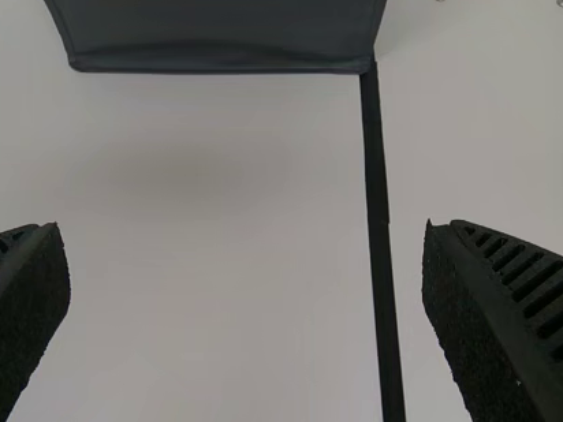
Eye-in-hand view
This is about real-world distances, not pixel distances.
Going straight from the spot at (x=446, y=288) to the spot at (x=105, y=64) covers 48.5 centimeters.
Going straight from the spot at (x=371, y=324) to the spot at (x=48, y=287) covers 35.7 centimeters.
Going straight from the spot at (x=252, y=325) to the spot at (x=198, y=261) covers 7.0 centimeters.
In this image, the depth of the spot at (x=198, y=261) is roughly 45.0 centimeters.
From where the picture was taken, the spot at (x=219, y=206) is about 47.1 centimeters away.
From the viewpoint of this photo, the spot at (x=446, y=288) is 10.2 centimeters away.
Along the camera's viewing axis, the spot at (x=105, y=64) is 51.5 centimeters out.
